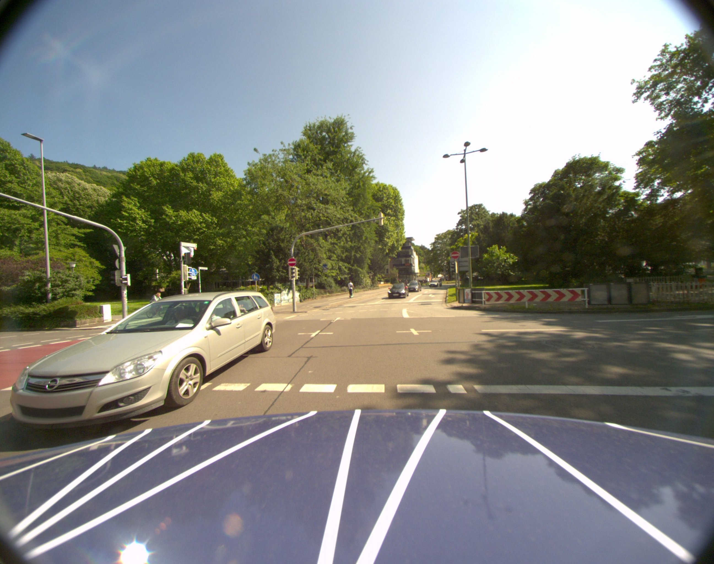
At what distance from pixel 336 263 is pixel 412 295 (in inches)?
464

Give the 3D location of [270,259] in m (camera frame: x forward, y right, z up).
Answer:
(25.08, -8.76, 2.53)

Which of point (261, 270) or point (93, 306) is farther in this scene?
point (261, 270)

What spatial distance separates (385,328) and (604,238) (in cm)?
2208

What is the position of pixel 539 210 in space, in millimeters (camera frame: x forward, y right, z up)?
(21783, 15768, 6429)

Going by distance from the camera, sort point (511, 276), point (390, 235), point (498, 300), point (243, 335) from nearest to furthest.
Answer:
point (243, 335) → point (498, 300) → point (511, 276) → point (390, 235)

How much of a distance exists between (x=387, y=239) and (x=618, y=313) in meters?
53.7

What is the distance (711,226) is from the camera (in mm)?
17330

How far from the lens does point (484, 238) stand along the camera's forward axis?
42957 millimetres

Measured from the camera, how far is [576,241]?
20260 millimetres

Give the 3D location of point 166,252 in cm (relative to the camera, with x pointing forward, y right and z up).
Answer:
(5461, -4183, 711)

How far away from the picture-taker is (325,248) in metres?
32.6

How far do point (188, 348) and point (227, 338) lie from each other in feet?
2.87

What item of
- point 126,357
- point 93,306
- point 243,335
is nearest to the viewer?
point 126,357

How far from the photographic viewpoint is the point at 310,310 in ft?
60.6

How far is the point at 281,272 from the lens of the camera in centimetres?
2211

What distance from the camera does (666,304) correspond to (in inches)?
474

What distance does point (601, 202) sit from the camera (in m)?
19.6

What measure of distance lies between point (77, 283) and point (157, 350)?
18.9 m

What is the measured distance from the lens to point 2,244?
23279 millimetres

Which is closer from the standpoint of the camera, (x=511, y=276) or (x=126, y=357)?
(x=126, y=357)

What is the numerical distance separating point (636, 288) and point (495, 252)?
2962 centimetres

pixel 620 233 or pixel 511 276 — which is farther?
pixel 511 276
